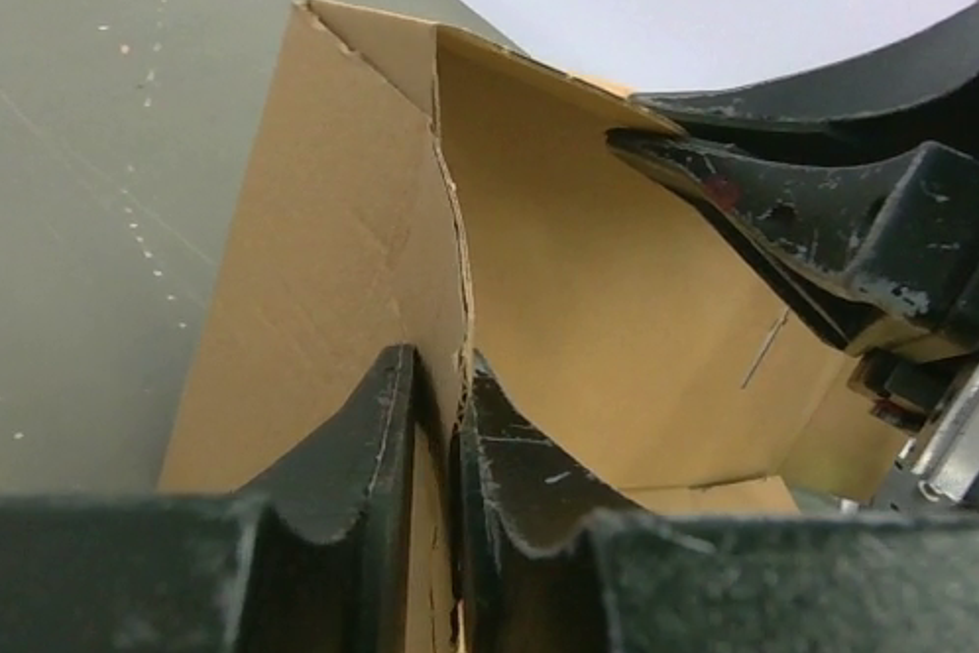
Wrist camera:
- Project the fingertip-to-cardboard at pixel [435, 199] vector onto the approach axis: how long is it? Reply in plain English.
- Roughly 1.6 cm.
